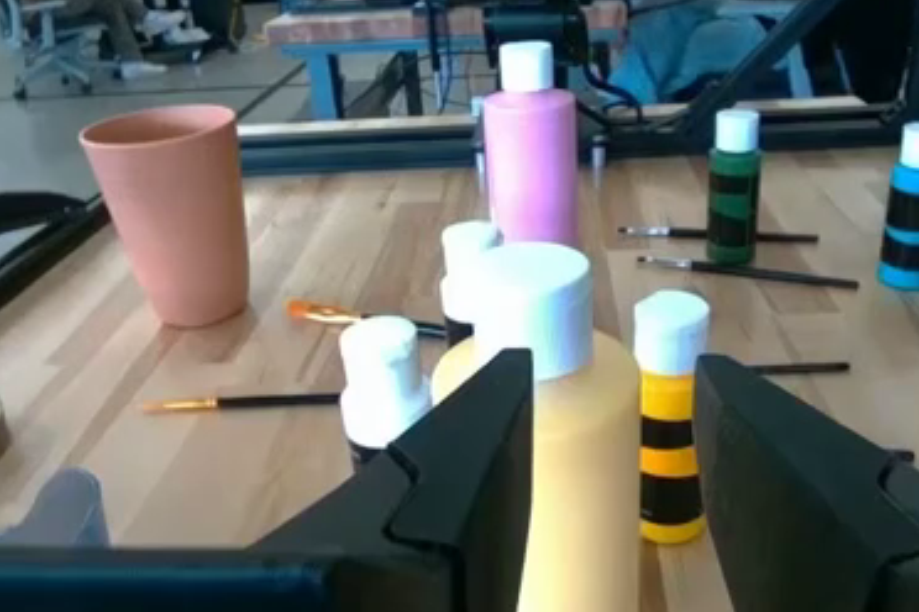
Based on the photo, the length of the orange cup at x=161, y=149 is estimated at 13.4 centimetres.
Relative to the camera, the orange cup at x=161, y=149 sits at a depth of 43.3 centimetres.
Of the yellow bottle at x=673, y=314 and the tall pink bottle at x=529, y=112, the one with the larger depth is the tall pink bottle.
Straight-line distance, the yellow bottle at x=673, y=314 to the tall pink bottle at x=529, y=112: 16.4 centimetres.
